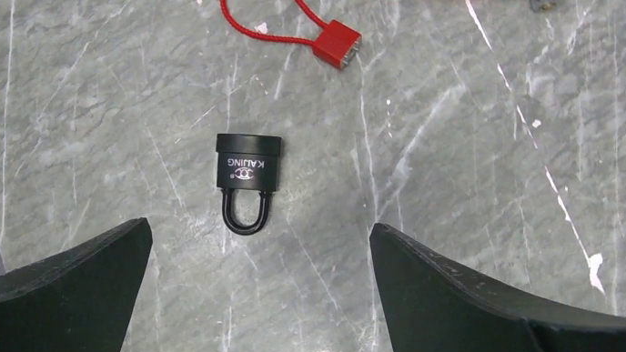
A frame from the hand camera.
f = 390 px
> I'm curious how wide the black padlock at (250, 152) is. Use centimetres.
5.2 cm
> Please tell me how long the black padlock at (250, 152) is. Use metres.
0.088 m
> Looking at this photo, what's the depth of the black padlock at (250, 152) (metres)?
0.335 m
